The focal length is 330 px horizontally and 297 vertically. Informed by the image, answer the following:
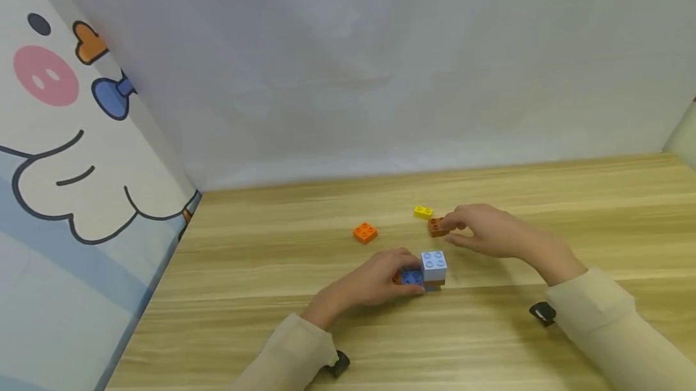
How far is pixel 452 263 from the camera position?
0.55m

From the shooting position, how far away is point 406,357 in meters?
0.43

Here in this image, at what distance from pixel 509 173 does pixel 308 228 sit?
1.324ft

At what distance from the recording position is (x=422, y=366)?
0.42 metres

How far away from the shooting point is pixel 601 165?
0.59 metres

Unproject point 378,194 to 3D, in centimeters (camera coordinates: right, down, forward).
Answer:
(6.1, -0.3, 65.8)

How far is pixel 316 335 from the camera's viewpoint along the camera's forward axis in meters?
0.38

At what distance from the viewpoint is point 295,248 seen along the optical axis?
599 millimetres

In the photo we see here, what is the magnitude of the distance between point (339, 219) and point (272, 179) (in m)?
0.19

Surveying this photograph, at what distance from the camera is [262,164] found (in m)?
0.69

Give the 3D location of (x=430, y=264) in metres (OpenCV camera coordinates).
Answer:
(0.116, 0.108, 0.458)

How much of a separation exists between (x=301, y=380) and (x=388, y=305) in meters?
0.18

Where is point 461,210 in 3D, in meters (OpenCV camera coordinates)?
(0.168, 0.025, 0.480)

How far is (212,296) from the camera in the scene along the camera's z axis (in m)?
0.55

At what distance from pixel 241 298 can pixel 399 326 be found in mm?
259

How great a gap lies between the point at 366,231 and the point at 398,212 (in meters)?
0.08

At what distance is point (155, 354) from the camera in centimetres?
48.5
